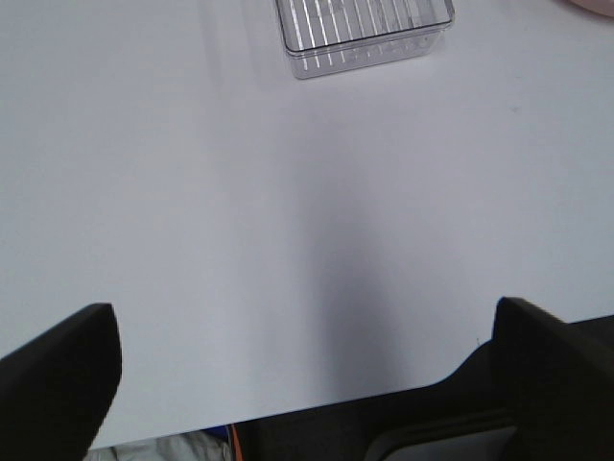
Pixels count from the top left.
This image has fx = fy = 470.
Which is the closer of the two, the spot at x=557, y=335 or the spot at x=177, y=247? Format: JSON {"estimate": "spot at x=557, y=335"}
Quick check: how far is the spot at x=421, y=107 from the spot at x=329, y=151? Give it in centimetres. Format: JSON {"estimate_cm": 8.7}
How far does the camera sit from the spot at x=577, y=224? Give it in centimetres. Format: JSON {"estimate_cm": 37.1}
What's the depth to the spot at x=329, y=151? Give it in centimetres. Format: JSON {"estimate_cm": 39.3}
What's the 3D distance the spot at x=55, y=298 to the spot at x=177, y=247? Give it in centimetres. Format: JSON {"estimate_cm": 9.9}
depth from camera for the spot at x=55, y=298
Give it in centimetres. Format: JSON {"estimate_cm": 36.7}
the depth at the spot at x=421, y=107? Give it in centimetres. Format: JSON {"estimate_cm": 40.0}
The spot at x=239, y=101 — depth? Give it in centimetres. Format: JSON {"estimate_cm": 40.6}
